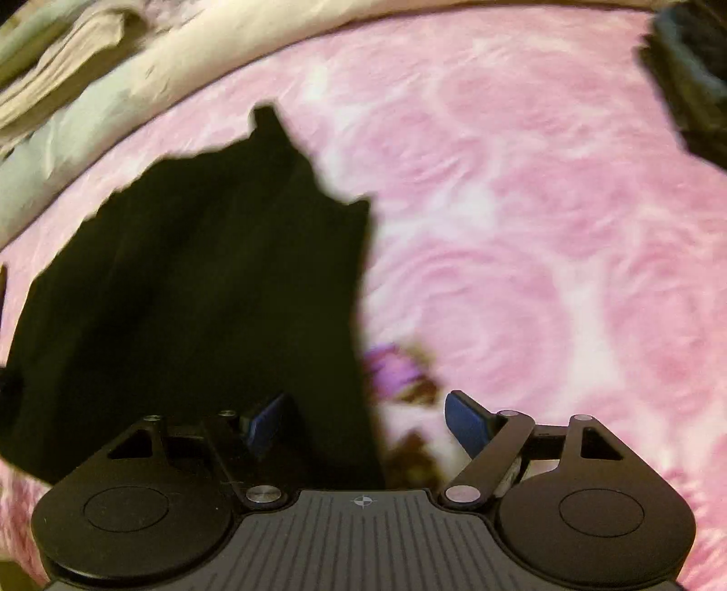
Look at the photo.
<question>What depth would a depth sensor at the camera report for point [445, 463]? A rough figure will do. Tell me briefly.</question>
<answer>The z-distance from the camera to point [445, 463] is 0.17 m.</answer>
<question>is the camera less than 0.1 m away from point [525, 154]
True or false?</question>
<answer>false</answer>
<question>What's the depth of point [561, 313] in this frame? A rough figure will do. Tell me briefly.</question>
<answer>The camera is separated from point [561, 313] by 0.18 m.</answer>
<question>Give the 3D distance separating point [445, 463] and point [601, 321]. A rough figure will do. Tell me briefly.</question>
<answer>The distance of point [445, 463] from point [601, 321] is about 0.13 m.</answer>
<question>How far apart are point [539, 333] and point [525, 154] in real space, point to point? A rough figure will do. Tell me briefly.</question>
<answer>The actual distance between point [539, 333] and point [525, 154] is close to 0.15 m.</answer>
